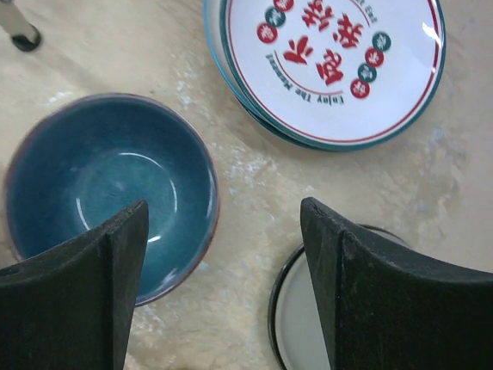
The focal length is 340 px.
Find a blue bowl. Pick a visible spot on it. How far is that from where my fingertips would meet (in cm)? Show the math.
Where the fingertips would meet: at (220, 204), depth ≈ 15.0 cm
Blue bowl: at (111, 151), depth ≈ 27.1 cm
Forward = object depth - fingertip depth = 27.1 - 15.0 = 12.1 cm
Right of the fingertips ≈ -8.9 cm
Down from the fingertips ≈ -2.9 cm
Distance = sqrt(forward^2 + right^2 + down^2) = sqrt(12.1^2 + (-8.9)^2 + (-2.9)^2) = 15.3 cm
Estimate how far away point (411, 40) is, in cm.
29.9
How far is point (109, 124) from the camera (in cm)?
24.6
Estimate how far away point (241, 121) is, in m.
0.304
